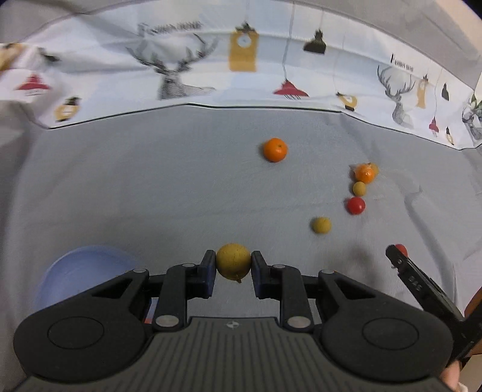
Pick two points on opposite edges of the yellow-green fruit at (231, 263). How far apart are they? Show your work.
Real span ≈ 2.2 cm
Opposite edges: (227, 278), (238, 244)
Span in pixels = √((238 − 227)² + (278 − 244)²) = 36 px
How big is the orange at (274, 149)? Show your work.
Real span ≈ 3.9 cm
Opposite edges: (266, 158), (283, 141)
Span in pixels = √((283 − 266)² + (158 − 141)²) = 24 px
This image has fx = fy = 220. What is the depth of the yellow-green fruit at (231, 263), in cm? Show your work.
Distance = focal length × real span / span in pixels = 220 × 2.2 / 36 = 13.4 cm
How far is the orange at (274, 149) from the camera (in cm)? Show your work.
Distance = focal length × real span / span in pixels = 220 × 3.9 / 24 = 35.8 cm
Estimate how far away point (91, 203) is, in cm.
27.7
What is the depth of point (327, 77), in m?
0.45
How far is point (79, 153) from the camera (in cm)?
30.5
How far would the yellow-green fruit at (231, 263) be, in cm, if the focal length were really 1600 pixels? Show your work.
Distance = focal length × real span / span in pixels = 1600 × 2.2 / 36 = 97.8 cm
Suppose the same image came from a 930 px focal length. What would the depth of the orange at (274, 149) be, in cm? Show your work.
Distance = focal length × real span / span in pixels = 930 × 3.9 / 24 = 151.1 cm
